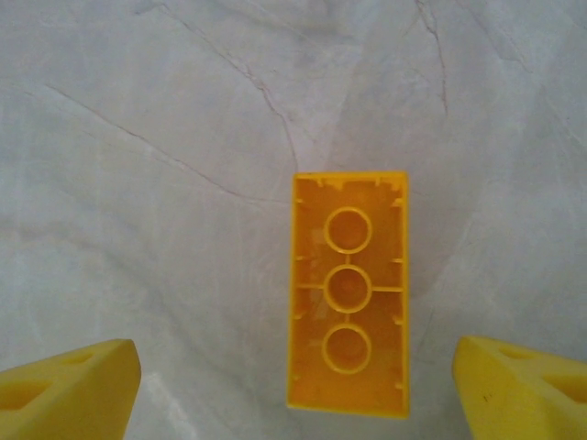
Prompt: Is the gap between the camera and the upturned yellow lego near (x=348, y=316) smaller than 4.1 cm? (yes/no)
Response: No.

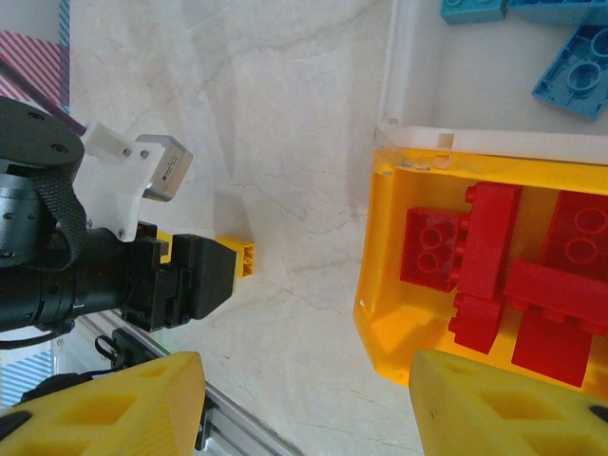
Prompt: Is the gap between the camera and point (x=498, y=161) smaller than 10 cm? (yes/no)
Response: No.

